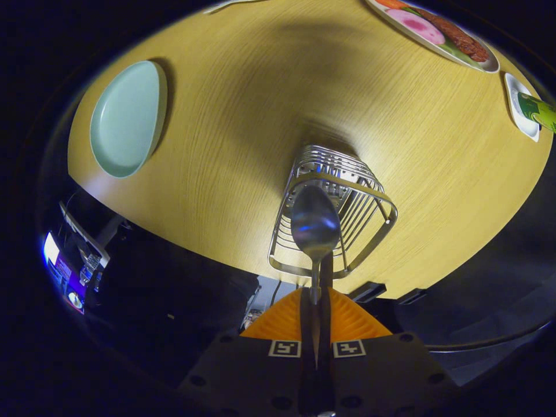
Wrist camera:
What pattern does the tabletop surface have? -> Fine wood grain
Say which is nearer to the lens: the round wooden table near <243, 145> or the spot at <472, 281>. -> The round wooden table near <243, 145>.
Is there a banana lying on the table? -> No, there is no banana on the table.
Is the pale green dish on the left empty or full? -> The pale green dish is empty.
